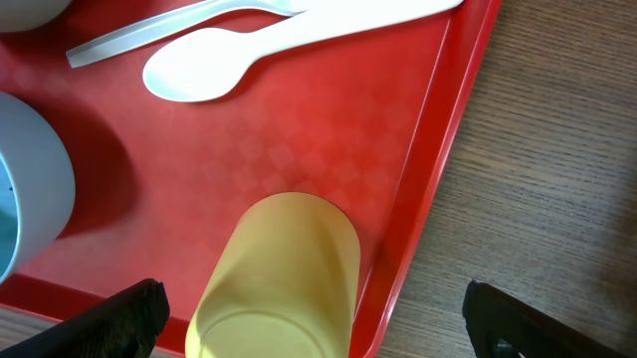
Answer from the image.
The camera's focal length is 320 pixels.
In the picture from the camera on the wrist, what's the up/down difference between the white cup located at (x=36, y=170) and the gripper's direction line? I need it in inches.
Answer: up by 0.4
What left-right and up-down translation of the end effector aligns it with the yellow cup located at (x=275, y=311), leaving depth alone? I need it in inches.
Answer: left by 0.5 / down by 0.3
How far ahead of your fingertips is the red tray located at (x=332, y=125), counting only the way the gripper faces? I need it in inches. Digits only.
Answer: 3.7
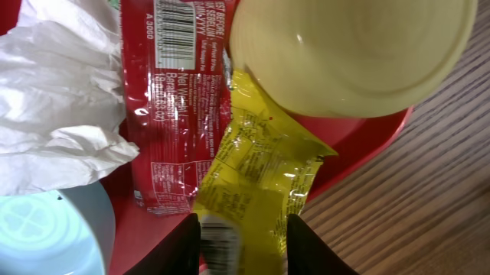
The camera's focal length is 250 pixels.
In the picture from the camera on the wrist, what's the up/down difference between the red tray located at (x=360, y=137) and the gripper's direction line? I need it in inches.
Answer: up by 0.1
What left-right and up-down translation of the end effector aligns it with the red wrapper, leaving depth alone? I need it in inches.
Answer: left by 1.1 / up by 2.6
How far ahead of your fingertips is the red wrapper, counting only the way the gripper faces? I need it in inches. Digits only.
Answer: 1.7
